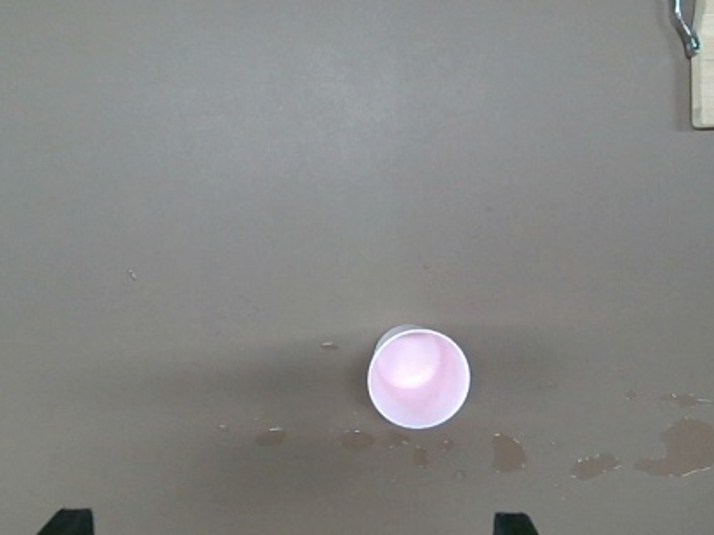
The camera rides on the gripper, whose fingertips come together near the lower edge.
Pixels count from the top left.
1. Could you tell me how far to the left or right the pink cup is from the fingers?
Roughly 76 mm to the right.
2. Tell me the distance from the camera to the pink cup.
582 mm from the camera.
